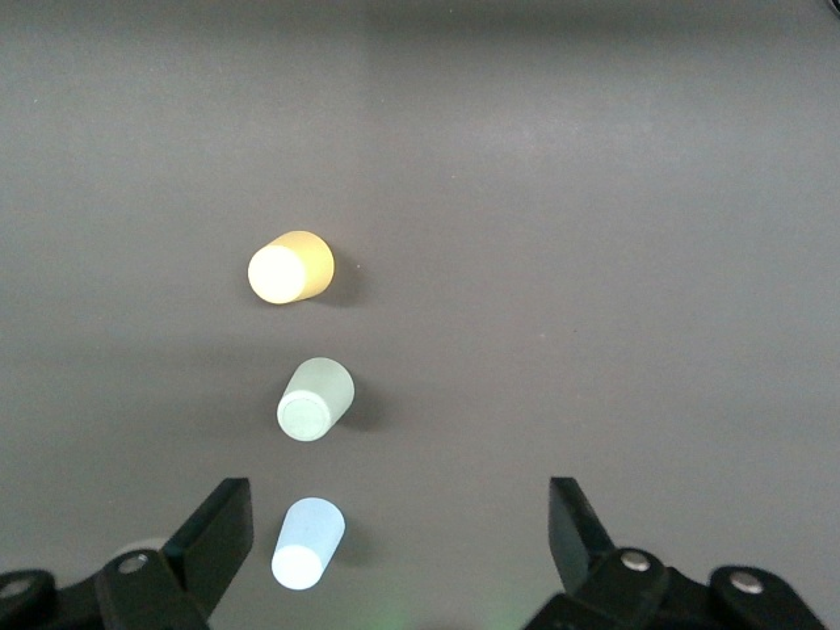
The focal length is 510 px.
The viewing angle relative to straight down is 13 degrees.
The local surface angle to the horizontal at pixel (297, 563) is 7 degrees.
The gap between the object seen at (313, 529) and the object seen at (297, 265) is 10.3 in.
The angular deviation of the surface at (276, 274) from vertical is 85 degrees.
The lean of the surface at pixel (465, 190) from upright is 90 degrees.
